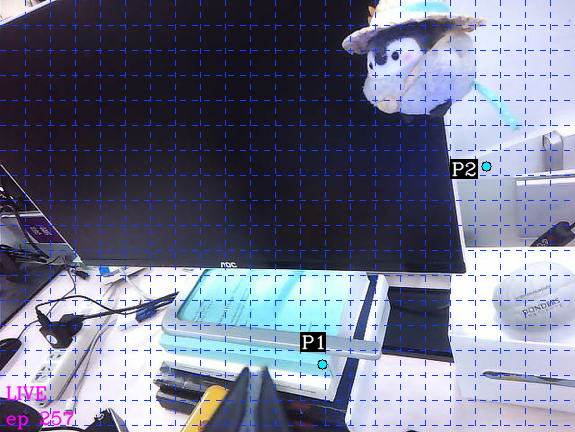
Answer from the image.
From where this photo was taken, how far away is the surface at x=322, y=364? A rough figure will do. 46 cm
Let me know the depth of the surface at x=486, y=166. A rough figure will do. 55 cm
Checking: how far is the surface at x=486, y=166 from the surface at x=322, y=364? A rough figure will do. 33 cm
